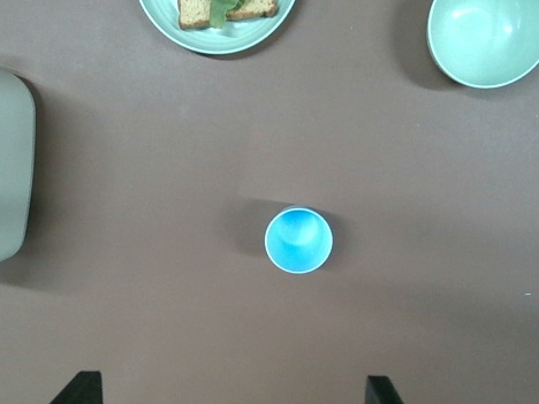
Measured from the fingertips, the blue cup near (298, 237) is 43.2cm away.
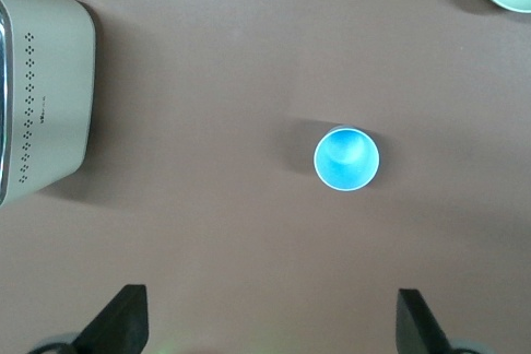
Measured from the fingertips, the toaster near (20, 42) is 41.7cm away.
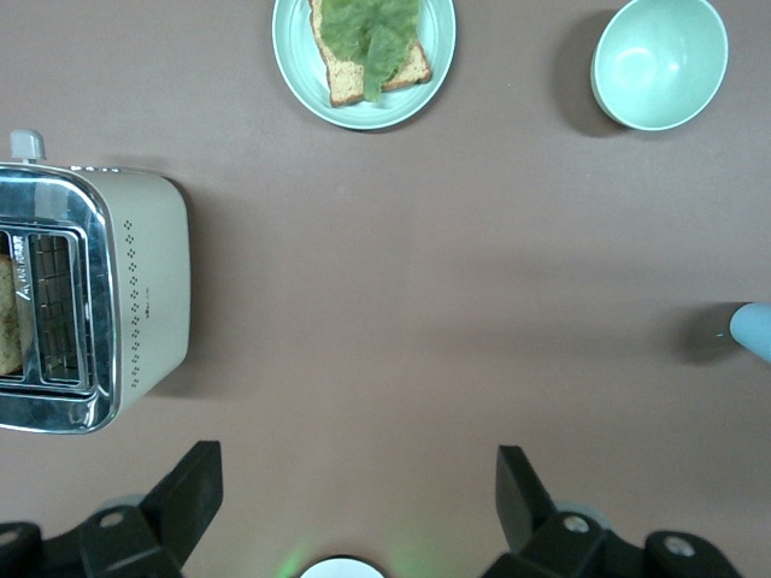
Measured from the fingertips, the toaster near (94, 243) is 35.9cm away.
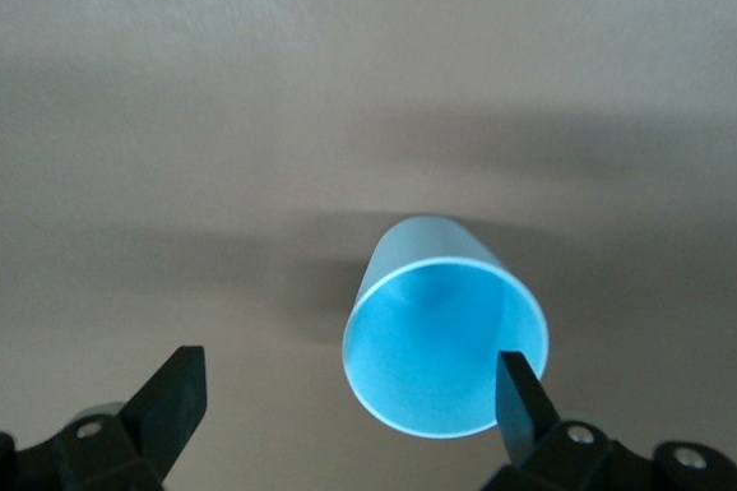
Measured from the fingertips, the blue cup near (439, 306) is 11.4cm away.
